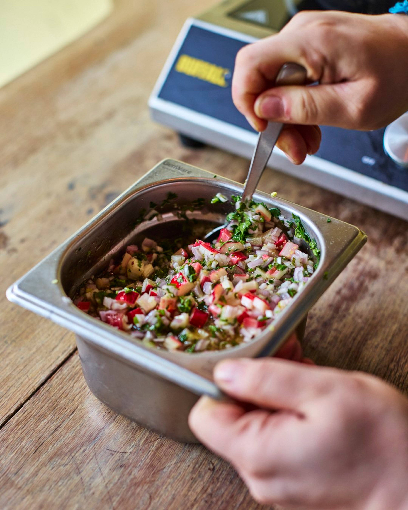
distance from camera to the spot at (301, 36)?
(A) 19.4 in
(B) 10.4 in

A

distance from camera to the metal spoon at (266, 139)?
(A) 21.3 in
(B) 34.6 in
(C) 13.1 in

A

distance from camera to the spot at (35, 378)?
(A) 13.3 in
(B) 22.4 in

B

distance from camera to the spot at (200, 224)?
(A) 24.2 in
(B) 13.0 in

A

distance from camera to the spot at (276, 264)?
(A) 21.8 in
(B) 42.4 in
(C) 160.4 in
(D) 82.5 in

A

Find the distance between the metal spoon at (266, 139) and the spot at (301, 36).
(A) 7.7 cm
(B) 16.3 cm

A

